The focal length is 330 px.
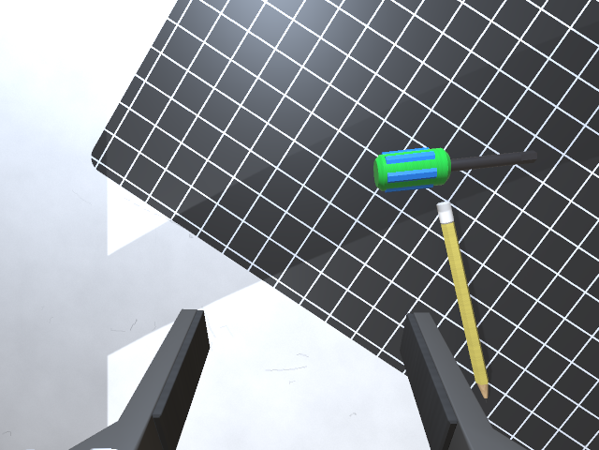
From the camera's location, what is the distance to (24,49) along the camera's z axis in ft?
0.782

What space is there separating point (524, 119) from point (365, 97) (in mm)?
106

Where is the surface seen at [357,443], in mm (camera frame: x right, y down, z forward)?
(43, 162, 245)

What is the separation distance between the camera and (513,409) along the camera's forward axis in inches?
9.25

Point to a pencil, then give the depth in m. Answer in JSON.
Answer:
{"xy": [463, 296], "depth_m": 0.223}

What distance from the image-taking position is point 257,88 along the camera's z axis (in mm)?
229

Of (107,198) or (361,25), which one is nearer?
(361,25)

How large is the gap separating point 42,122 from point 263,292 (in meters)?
0.203

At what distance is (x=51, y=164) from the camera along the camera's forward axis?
0.799 ft

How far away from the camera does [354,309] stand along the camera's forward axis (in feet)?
0.777

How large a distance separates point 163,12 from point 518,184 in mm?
271

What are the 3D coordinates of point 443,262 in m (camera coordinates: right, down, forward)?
(0.100, 0.026, 0.230)

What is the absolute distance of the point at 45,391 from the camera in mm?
258

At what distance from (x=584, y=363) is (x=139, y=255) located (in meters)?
0.325

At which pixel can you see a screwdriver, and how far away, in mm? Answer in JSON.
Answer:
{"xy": [433, 167], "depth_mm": 202}

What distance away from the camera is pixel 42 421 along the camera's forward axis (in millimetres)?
260

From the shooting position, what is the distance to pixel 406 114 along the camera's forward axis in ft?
0.736
